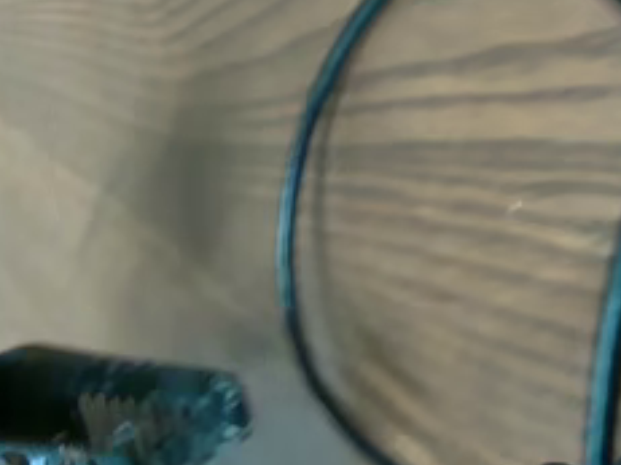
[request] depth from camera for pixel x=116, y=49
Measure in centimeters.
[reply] Estimated at 35.2 cm.
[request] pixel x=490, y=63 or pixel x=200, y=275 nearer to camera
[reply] Going with pixel x=490, y=63.
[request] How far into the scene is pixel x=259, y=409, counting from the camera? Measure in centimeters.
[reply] About 28.7 cm.
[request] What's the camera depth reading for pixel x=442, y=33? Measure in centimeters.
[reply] Maybe 17.9 cm.
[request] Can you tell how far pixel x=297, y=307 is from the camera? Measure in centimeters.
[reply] It's about 25.2 cm away.
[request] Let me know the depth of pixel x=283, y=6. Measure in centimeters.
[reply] The depth is 23.2 cm.
